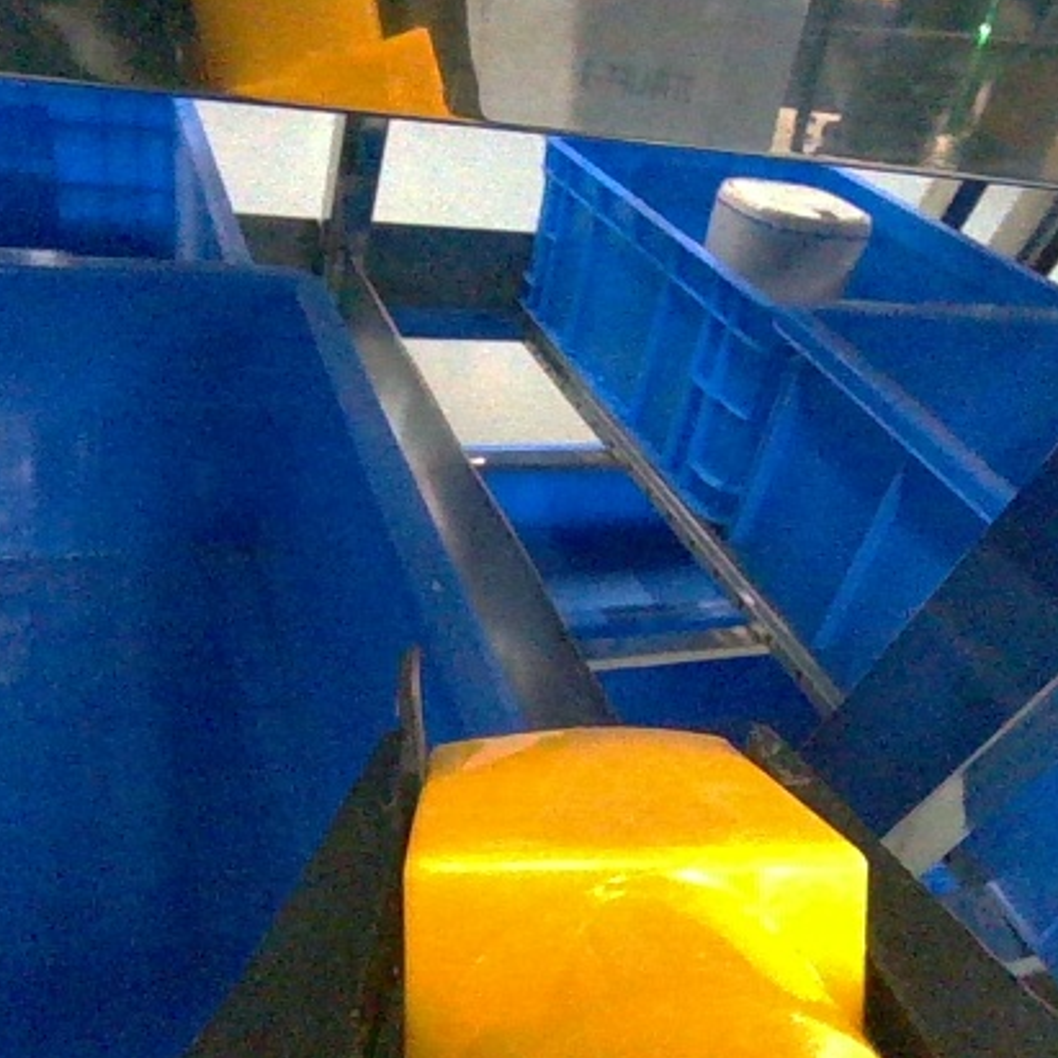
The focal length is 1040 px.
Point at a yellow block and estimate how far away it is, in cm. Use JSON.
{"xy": [629, 933], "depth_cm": 6.9}
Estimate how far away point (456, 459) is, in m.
0.682
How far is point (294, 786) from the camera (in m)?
0.470
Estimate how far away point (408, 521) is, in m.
0.370
